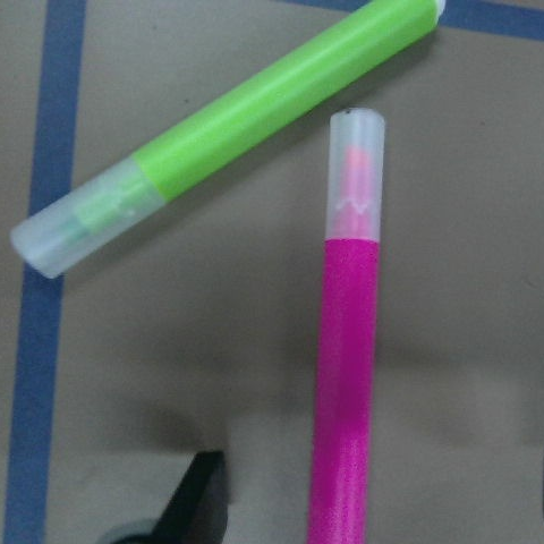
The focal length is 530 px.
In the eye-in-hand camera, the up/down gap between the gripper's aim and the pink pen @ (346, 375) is 31 millimeters up.
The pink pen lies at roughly 143 millimeters from the camera.
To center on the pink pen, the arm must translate left.
